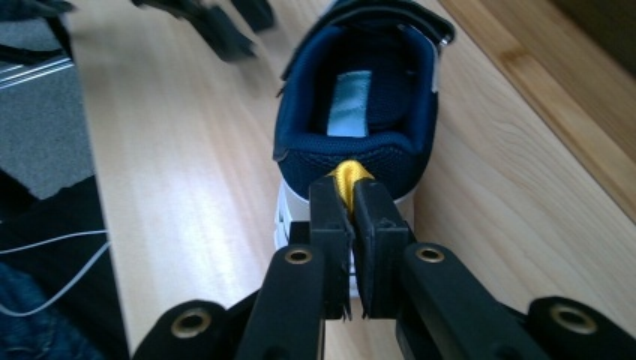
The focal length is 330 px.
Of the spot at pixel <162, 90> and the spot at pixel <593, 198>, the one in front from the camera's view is the spot at pixel <593, 198>.
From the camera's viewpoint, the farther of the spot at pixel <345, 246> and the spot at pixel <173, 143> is the spot at pixel <173, 143>.
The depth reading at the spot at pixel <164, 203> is 219 mm.
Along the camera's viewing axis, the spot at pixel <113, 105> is 253 mm out.
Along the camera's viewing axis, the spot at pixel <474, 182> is 215 mm out.
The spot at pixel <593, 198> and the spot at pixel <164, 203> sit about 281 mm from each other.
